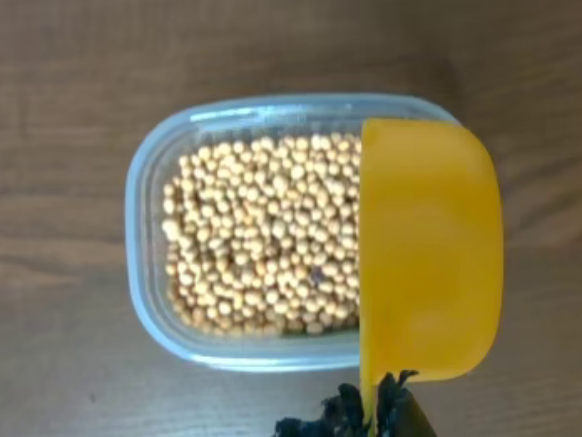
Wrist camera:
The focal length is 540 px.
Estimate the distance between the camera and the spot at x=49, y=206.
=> 12.8in.
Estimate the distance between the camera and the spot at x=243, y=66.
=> 12.7in.
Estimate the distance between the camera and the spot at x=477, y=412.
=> 11.6in.
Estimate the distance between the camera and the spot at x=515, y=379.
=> 11.6in.
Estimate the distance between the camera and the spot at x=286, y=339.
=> 9.5in.
